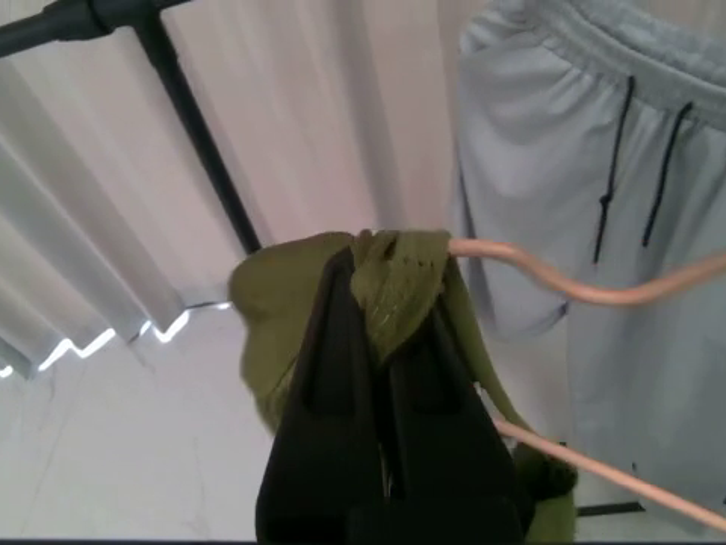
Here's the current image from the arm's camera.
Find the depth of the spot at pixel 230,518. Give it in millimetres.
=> 1187 millimetres
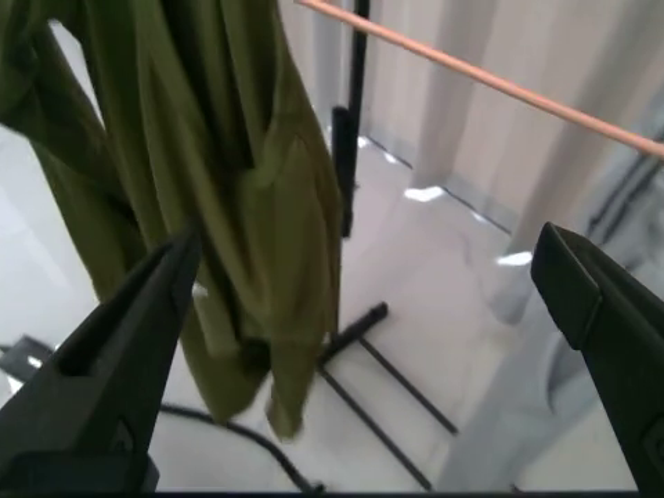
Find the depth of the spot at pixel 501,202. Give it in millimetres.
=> 1453 millimetres
